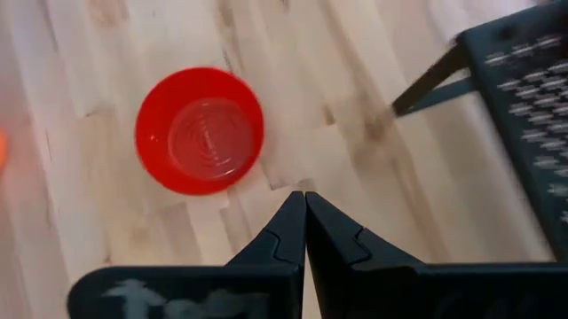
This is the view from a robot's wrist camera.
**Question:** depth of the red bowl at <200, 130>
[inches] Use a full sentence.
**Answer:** The camera is separated from the red bowl at <200, 130> by 11.8 inches.

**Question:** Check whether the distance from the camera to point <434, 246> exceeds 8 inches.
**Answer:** Yes

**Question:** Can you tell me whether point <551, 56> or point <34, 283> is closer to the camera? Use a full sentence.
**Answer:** In the depth comparison of point <551, 56> and point <34, 283>, the closer one is point <551, 56>.

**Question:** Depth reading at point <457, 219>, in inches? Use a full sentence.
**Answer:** From the lens, point <457, 219> is about 11.2 inches away.

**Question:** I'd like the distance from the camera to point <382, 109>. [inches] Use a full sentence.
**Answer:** The camera is separated from point <382, 109> by 11.8 inches.

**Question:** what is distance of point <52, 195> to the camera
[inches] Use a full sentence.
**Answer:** The distance from the camera to point <52, 195> is 11.7 inches.

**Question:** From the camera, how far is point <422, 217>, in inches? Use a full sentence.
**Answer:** From the look of it, point <422, 217> is 11.2 inches from the camera.

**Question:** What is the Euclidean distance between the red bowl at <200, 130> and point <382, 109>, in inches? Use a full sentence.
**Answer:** A string stretched from the red bowl at <200, 130> to point <382, 109> would measure 7.5 inches.

